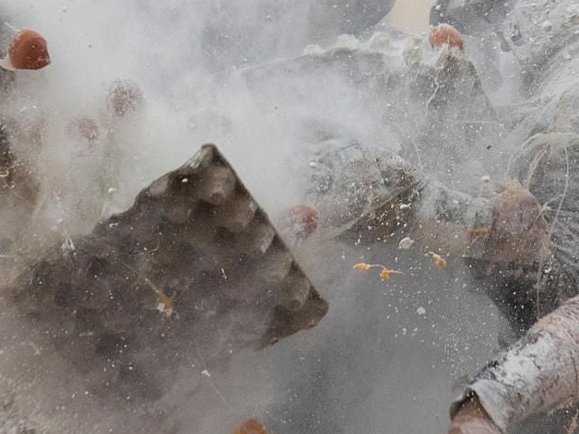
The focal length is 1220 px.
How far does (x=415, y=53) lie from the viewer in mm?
3368

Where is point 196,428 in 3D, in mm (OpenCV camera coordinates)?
(-216, 498, 2935)

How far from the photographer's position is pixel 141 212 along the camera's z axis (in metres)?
2.37

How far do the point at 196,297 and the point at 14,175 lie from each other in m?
0.44

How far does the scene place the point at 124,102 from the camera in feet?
8.77

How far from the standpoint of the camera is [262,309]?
8.61 ft

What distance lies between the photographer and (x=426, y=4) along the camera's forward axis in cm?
417

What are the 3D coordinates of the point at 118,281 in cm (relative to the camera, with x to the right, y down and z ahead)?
(-34, 13, 253)

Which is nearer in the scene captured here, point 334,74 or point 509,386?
point 509,386

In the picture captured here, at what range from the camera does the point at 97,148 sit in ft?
8.59

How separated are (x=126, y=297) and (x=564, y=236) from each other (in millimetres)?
1203

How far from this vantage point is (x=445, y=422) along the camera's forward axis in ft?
11.8

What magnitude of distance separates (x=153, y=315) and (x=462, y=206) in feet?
2.78

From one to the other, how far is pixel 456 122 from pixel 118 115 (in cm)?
113

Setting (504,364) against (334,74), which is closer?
(504,364)

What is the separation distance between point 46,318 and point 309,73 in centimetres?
107

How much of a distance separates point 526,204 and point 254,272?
0.89m

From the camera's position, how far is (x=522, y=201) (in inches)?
121

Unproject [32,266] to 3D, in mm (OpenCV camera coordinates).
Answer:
(-513, 99, 2523)

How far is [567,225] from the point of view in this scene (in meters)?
3.15
